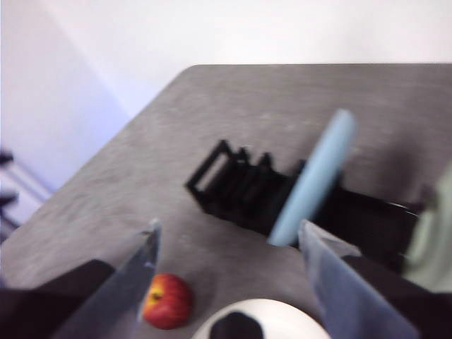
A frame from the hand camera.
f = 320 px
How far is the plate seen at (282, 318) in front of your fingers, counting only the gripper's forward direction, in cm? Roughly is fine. 18 cm
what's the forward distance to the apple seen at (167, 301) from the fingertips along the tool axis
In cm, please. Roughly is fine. 21 cm
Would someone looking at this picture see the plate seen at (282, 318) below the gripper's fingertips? Yes
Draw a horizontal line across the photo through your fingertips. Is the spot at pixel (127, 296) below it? Yes
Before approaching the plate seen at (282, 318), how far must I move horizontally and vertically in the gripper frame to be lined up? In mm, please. 63 mm right, 239 mm down
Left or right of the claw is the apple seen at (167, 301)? Left
